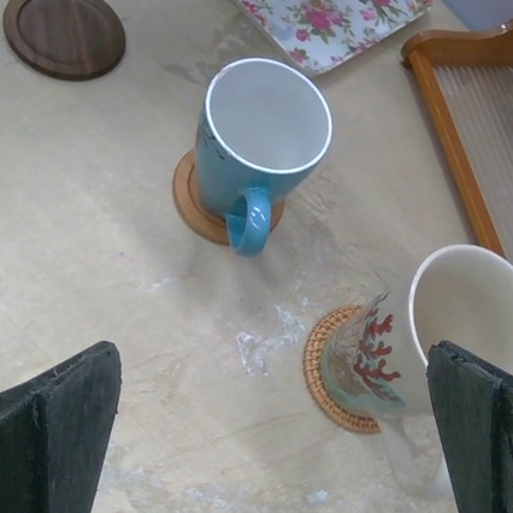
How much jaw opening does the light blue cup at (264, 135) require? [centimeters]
About 7.0 centimeters, judging by the image.
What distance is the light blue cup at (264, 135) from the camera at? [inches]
14.3 inches, roughly.
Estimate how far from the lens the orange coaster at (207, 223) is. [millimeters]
About 397 millimeters from the camera.
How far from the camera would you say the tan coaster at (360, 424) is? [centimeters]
The tan coaster at (360, 424) sits about 39.3 centimeters away.
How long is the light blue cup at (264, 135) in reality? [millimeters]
I'd guess 112 millimeters.
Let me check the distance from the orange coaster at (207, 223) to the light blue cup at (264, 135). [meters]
approx 0.079 meters
